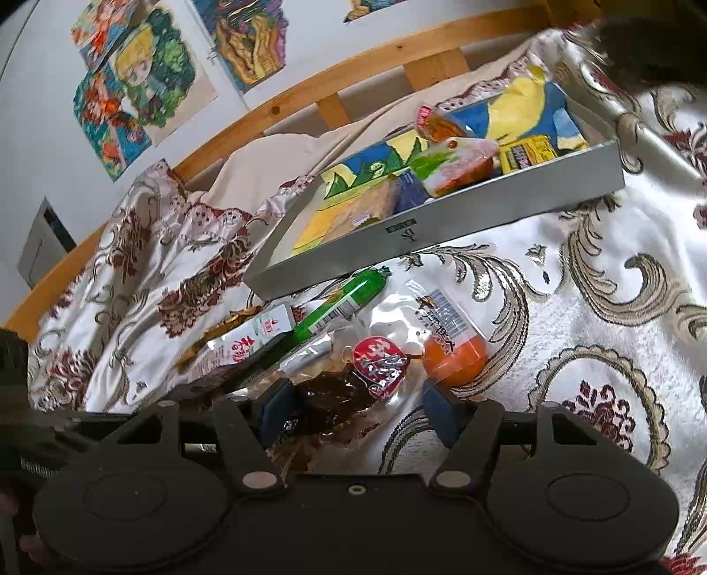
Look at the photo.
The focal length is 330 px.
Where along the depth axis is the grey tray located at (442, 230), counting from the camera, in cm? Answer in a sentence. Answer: The grey tray located at (442, 230) has a depth from the camera of 22.5 centimeters.
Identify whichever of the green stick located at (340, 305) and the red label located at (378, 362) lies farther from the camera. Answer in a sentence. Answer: Measured from the camera, the farther of the green stick located at (340, 305) and the red label located at (378, 362) is the green stick.
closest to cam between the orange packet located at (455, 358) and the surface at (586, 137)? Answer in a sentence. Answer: Measured from the camera, the closer of the orange packet located at (455, 358) and the surface at (586, 137) is the orange packet located at (455, 358).
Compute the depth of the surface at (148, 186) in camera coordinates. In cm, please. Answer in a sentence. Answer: Measured from the camera, the surface at (148, 186) is 58.0 centimeters away.
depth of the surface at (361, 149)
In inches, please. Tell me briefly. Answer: The surface at (361, 149) is at a depth of 19.6 inches.
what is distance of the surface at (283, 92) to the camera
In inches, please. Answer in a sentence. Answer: Relative to the camera, the surface at (283, 92) sits at a depth of 22.3 inches.
